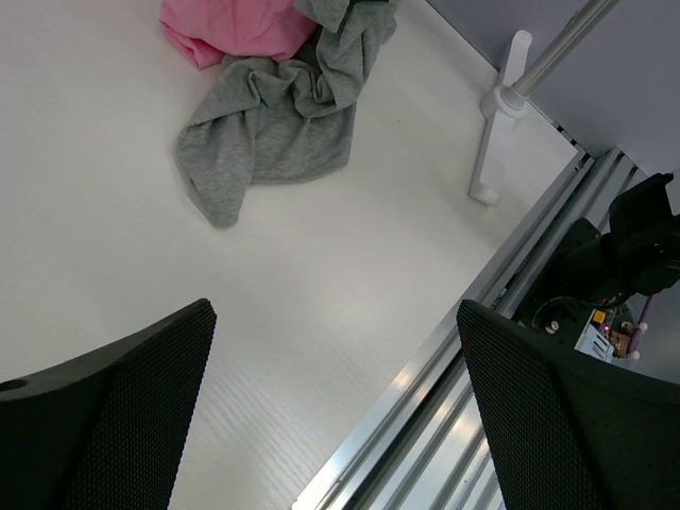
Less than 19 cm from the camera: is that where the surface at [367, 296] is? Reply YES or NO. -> NO
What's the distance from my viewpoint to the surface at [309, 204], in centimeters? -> 39.3
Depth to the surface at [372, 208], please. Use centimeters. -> 41.8
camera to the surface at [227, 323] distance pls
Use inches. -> 12.6
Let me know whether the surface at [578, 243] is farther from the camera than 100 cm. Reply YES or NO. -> NO
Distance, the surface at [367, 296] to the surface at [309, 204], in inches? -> 4.0
